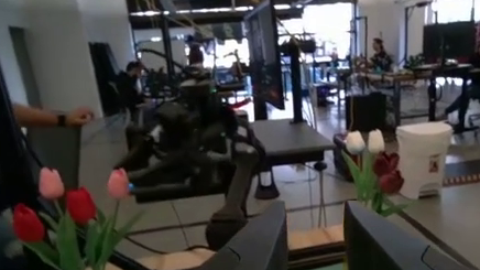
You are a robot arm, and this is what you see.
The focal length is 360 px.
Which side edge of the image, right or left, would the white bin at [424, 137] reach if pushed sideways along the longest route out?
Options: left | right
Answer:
left
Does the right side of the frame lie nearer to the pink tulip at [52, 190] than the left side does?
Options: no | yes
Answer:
no
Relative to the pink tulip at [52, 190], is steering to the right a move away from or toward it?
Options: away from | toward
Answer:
away from
